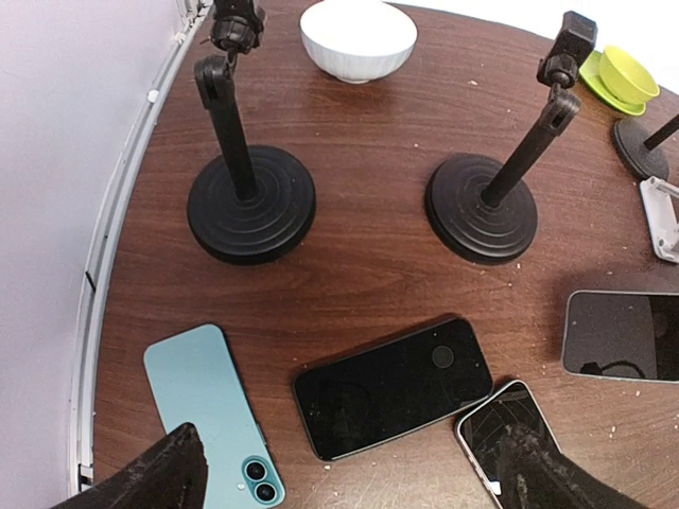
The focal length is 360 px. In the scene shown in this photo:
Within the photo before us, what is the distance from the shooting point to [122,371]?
243 mm

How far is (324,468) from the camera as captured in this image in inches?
9.23

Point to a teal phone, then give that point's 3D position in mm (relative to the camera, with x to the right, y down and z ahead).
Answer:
[207, 398], at (-105, 98, 238)

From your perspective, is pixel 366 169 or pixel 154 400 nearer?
pixel 154 400

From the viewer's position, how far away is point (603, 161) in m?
0.36

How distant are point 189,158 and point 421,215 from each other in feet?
0.75

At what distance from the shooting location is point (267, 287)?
0.28 m

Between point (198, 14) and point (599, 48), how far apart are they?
2.305ft

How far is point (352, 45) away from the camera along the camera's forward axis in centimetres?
33.6

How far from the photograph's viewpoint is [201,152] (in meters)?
0.32

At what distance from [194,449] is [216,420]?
6.51 inches

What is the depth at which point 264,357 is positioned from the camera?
25.9cm

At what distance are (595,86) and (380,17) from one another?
351 mm

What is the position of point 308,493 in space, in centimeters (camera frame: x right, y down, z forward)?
(-3.0, 16.9, 22.7)

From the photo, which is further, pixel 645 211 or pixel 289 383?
pixel 645 211

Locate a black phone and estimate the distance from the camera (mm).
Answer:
(393,387), 252 mm

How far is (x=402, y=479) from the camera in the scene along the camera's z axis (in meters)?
0.23

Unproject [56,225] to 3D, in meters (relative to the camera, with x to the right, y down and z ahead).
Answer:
(-0.275, -0.038, 0.258)
